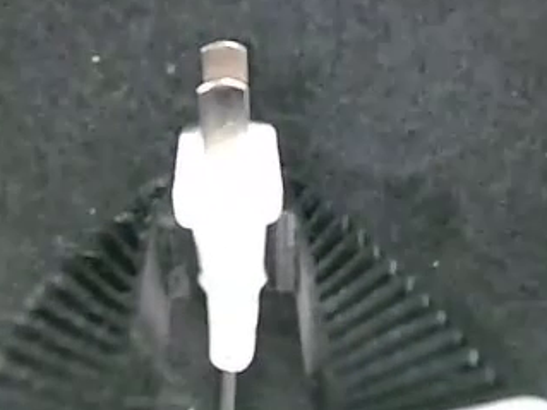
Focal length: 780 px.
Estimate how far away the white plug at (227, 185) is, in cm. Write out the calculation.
Physical size ≈ 4.9 cm
Endpoints: (227, 42), (227, 371)
Size in pixels = 371 - 42 = 329 px
Distance from the camera = focal length × physical size / size in pixels = 780 × 4.9 / 329 = 11.6 cm
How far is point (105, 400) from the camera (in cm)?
8.4
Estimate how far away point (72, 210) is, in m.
0.118
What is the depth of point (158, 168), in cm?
11.6
